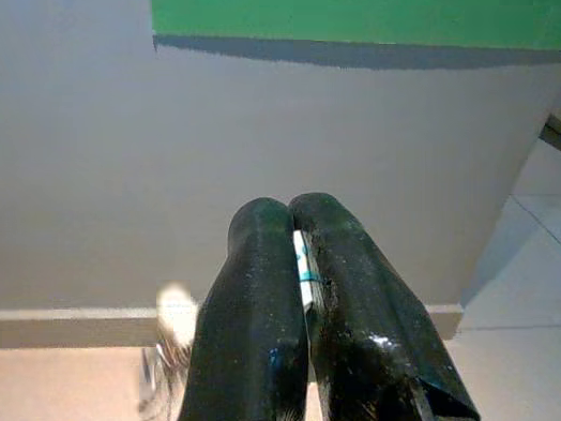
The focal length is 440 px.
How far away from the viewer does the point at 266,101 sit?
62.6 cm

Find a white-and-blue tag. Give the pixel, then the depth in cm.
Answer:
(303, 268), 7.7 cm

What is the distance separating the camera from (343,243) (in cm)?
7.5

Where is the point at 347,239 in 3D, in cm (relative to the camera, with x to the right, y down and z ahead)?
(1.1, 0.5, 7.5)

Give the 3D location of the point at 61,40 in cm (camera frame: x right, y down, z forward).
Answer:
(-29.0, -22.5, 54.9)

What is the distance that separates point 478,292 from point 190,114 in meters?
0.843

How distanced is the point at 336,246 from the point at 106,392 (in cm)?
91.3

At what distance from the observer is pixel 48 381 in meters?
0.847

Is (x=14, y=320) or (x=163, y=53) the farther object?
(x=14, y=320)

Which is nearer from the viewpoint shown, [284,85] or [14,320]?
[284,85]

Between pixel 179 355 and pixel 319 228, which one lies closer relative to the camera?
pixel 319 228

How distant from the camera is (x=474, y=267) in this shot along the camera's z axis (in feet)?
2.943

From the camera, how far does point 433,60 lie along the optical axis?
0.611 metres

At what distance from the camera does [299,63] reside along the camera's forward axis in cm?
59.5

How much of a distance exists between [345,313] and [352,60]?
589mm

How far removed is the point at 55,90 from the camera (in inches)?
23.23

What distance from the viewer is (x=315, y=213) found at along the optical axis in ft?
0.280

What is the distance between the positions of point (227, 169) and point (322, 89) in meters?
0.196
